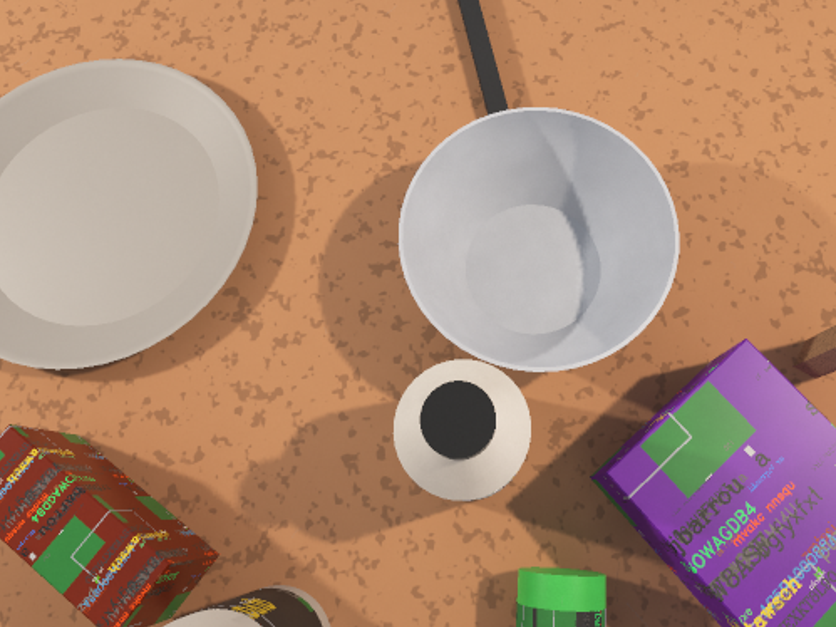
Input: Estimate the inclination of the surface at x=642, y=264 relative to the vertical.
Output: 26 deg
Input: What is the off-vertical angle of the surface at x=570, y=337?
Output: 31 deg
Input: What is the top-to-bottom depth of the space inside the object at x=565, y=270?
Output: 0.062 meters
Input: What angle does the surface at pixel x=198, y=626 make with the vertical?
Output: 29 deg
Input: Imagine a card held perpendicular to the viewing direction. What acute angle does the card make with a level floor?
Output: 15 deg
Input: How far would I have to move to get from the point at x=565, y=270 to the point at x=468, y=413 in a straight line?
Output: 0.162 meters
